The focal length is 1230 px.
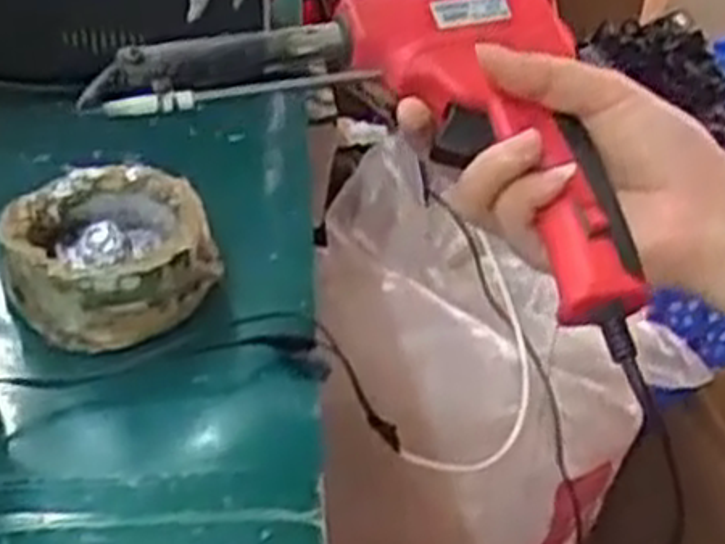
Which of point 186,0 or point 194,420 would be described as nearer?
point 194,420

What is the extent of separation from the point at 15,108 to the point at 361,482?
12.15 inches

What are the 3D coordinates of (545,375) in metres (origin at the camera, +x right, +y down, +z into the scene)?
(0.128, 0.073, 0.858)

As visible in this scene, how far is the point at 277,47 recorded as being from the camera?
46.2 cm

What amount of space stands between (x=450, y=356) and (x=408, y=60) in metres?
0.352

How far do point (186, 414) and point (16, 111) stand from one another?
238 mm

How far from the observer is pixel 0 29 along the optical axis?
64.1 centimetres

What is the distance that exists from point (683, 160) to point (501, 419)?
0.380m

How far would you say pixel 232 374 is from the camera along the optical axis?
51.9cm

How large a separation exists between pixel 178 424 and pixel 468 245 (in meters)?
0.464

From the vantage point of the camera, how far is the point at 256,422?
1.644 feet

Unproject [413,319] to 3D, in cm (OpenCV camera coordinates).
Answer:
(3.2, 3.0, 77.3)

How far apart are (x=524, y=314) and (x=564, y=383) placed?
5.6cm

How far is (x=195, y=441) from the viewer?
49.1 centimetres

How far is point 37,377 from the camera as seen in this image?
502mm

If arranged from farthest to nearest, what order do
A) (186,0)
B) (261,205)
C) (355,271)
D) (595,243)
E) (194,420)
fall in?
(355,271) > (186,0) > (261,205) > (194,420) > (595,243)

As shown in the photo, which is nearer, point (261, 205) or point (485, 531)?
point (261, 205)

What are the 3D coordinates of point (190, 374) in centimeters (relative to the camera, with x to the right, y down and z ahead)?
(-7.1, 4.3, 51.5)

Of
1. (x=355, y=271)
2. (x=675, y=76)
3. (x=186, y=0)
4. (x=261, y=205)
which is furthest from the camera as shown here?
(x=675, y=76)

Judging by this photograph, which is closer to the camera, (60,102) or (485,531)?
(60,102)

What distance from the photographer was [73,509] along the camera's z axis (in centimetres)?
46.0

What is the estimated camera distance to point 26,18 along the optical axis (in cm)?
63.7

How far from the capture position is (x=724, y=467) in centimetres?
114.7
